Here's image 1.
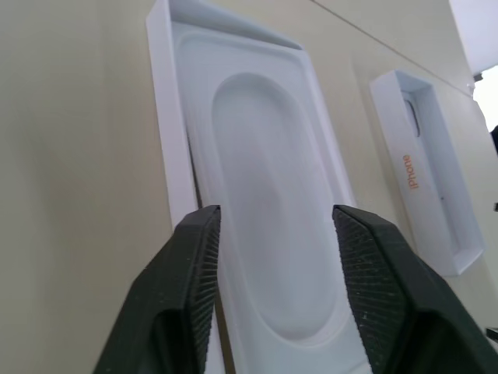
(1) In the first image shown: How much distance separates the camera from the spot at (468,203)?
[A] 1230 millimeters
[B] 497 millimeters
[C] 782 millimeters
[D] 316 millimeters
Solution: D
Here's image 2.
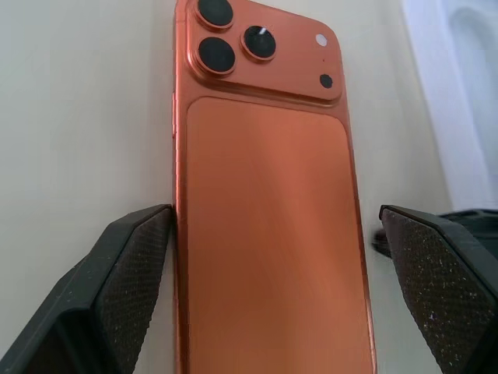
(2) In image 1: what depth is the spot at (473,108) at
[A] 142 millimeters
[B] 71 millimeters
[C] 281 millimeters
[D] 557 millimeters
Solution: D
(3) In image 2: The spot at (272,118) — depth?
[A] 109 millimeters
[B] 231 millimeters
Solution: A
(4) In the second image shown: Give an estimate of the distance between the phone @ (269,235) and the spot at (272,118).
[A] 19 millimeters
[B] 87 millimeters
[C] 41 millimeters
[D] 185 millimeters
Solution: C
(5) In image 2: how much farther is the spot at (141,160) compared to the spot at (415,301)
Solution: 22 millimeters
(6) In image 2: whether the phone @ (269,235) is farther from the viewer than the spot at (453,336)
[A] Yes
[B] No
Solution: A
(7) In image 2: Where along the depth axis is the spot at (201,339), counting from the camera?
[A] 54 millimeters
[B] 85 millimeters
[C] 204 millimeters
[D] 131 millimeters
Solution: B
